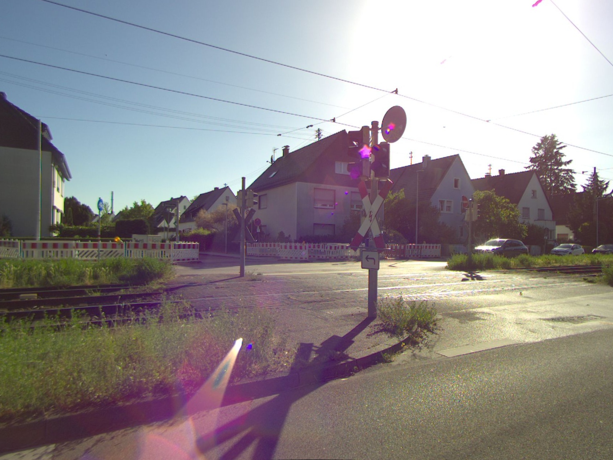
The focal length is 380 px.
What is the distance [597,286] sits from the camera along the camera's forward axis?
11066mm

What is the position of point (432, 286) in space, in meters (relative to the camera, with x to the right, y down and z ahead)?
(3.52, 1.50, 10.46)

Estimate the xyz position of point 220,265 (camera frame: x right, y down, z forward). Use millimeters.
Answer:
(-3695, 1461, 16390)

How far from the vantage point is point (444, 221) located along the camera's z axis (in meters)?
43.2

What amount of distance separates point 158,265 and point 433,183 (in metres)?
36.3

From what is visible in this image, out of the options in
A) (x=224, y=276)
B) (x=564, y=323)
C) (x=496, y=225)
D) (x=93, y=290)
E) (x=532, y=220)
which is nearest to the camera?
(x=564, y=323)

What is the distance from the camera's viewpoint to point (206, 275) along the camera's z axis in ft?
40.5

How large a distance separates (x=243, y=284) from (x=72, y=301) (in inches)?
154

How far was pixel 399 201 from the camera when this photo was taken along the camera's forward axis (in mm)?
41840

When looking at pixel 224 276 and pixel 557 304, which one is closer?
pixel 557 304

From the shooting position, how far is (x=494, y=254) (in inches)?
858

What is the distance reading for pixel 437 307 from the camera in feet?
24.6

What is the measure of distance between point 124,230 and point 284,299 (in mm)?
21522

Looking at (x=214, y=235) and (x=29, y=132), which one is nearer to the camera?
(x=29, y=132)

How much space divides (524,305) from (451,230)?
30.4 m

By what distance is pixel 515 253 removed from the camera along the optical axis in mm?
22311

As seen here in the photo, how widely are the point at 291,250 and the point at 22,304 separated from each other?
66.0 feet

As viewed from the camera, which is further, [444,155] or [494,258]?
[444,155]

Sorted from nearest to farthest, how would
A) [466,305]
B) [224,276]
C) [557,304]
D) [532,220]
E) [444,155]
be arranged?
[466,305], [557,304], [224,276], [444,155], [532,220]

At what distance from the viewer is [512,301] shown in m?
8.31

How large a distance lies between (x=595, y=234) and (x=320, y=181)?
3853 cm

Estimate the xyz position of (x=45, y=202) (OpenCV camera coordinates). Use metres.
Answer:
(-16.89, -1.69, 24.87)

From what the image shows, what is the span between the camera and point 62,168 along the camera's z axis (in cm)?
3075
